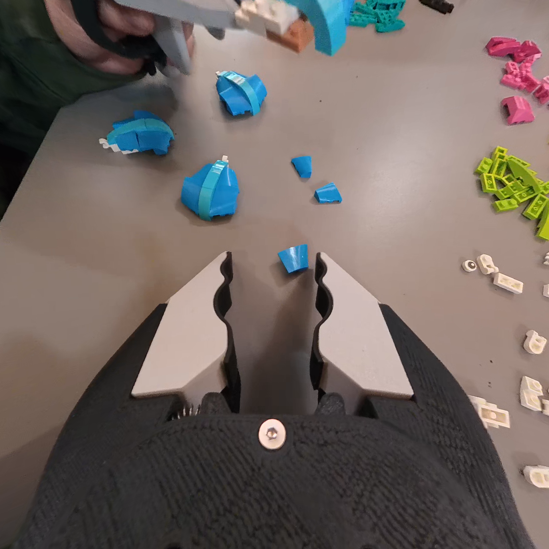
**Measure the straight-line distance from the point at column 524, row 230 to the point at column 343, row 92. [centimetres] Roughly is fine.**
Approximately 19 centimetres

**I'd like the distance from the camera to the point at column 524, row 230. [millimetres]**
Approximately 175 millimetres

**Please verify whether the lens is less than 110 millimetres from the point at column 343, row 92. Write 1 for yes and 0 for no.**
0

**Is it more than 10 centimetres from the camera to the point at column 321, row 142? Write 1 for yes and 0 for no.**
1

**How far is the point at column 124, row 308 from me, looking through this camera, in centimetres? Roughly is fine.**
Approximately 15 centimetres

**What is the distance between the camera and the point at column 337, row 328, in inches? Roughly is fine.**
Approximately 3 inches

